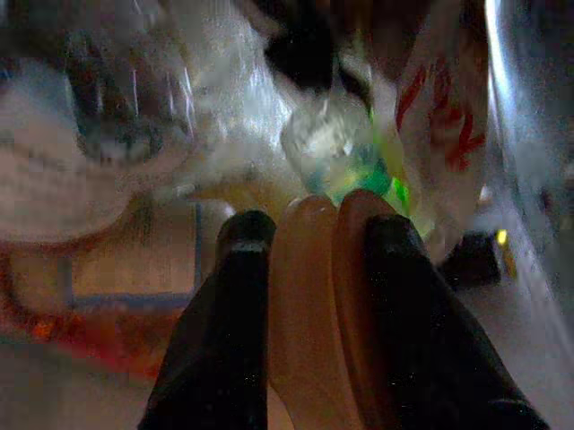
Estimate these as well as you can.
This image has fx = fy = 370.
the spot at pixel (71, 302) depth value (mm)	214
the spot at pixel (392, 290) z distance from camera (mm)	68
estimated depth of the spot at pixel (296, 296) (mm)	78
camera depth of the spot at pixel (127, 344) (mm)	248
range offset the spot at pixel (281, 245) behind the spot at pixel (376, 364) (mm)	22
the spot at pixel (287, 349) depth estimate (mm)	74
